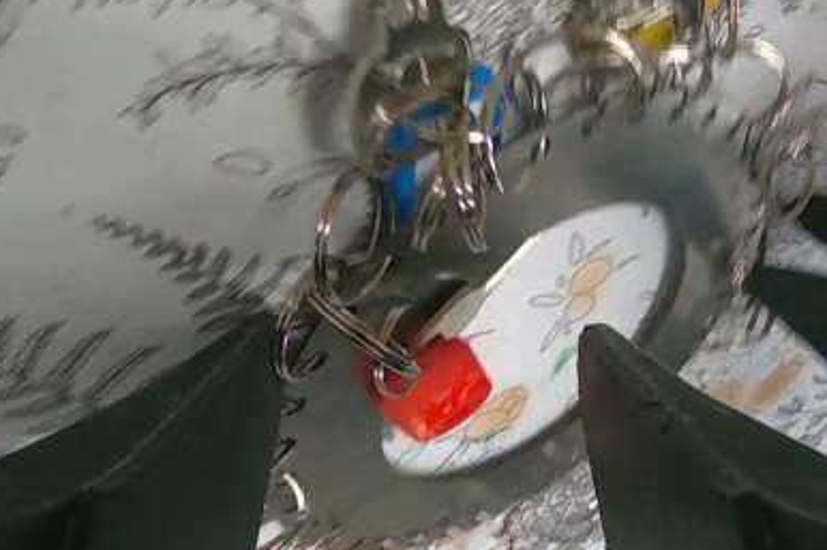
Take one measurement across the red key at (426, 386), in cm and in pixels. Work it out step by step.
Physical size ≈ 2.3 cm
Edges: (382, 409), (478, 361)
Size in the image = √((478 - 382)² + (409 - 361)²) = 107 px
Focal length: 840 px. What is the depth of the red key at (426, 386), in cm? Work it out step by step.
Depth = focal length · physical size / size in the image = 840 · 2.3 / 107 = 18.1 cm
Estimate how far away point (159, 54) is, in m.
0.109
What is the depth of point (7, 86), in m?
0.101
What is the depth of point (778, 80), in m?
0.192
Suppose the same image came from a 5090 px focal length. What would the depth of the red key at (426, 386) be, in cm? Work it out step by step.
Depth = focal length · physical size / size in the image = 5090 · 2.3 / 107 = 109.4 cm
